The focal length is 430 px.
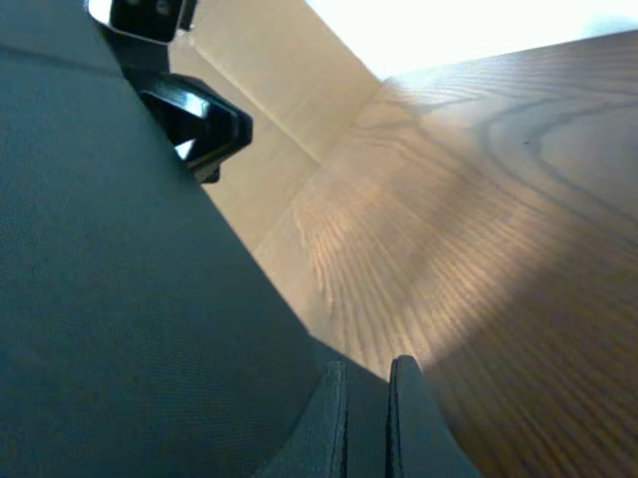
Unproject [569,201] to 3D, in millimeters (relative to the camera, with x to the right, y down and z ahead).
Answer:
(161, -24, 267)

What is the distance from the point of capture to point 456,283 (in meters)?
0.316

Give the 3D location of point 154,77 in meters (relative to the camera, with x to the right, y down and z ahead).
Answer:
(-0.090, -0.089, 0.240)

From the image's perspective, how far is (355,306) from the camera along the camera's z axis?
1.404ft

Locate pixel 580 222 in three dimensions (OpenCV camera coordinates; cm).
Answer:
(15.8, -1.0, 25.0)

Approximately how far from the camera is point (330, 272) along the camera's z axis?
533 mm

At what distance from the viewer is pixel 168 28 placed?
0.862ft

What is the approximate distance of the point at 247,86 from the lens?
854 millimetres

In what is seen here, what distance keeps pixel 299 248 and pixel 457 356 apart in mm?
440

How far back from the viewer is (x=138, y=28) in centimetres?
25.3

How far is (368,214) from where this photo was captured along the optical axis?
53.7 cm

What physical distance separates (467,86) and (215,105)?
0.386 m

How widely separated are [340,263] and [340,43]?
0.538 m

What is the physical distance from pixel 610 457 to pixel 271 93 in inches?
32.24

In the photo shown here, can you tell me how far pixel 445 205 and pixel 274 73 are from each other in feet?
1.913

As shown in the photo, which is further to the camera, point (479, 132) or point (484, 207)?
point (479, 132)

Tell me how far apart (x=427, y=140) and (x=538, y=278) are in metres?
0.300

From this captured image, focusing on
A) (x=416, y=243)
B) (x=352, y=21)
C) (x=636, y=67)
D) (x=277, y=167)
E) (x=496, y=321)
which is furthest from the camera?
(x=277, y=167)

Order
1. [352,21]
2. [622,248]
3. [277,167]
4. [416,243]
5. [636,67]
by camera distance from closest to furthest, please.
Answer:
1. [622,248]
2. [636,67]
3. [416,243]
4. [352,21]
5. [277,167]

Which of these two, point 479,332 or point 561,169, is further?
point 561,169

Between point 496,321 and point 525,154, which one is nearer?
point 496,321

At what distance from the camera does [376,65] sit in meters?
0.867

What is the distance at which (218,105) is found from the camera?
0.729ft
